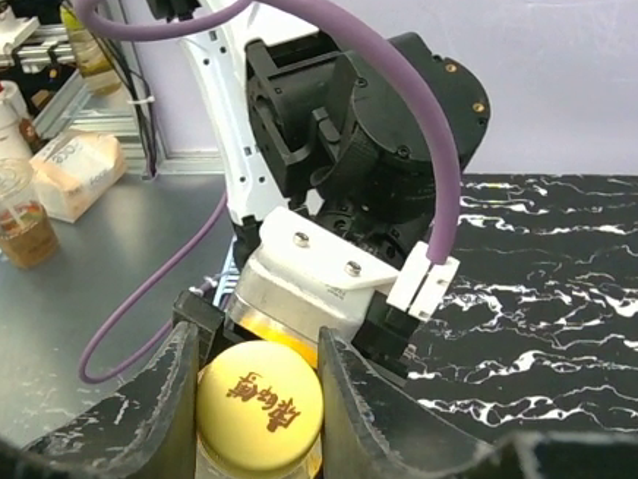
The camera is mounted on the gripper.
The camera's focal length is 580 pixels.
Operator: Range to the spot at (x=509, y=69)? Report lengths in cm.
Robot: 77.3 centimetres.
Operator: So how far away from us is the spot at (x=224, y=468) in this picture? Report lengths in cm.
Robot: 9.7 centimetres.
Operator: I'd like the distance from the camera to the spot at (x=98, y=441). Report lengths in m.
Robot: 0.073 metres.
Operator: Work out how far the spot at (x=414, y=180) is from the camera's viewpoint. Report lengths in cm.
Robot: 23.7 centimetres.
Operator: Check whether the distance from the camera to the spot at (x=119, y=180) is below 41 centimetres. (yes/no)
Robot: No.
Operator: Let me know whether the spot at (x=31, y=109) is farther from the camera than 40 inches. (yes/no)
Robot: Yes.
